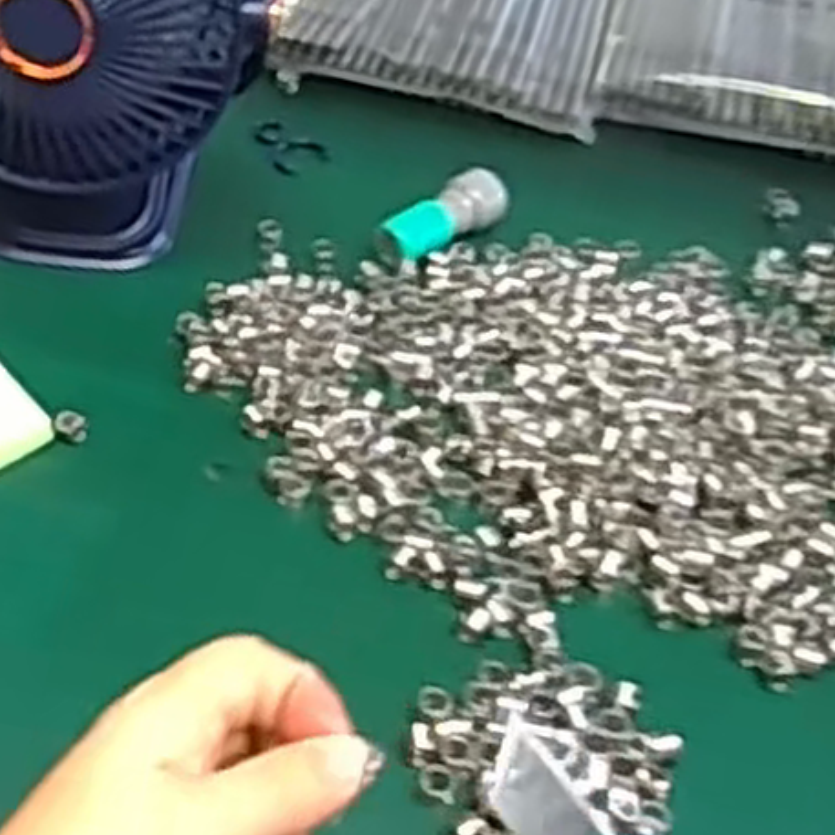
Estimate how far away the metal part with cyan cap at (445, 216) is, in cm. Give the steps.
Endpoints: (385, 246), (506, 186)
Actual size ≈ 5.8 cm
Apparent size = √((506 - 385)² + (246 - 186)²) = 135 px
Focal length ≈ 1430 px
Distance = focal length × actual size / apparent size = 1430 × 5.8 / 135 = 61.4 cm
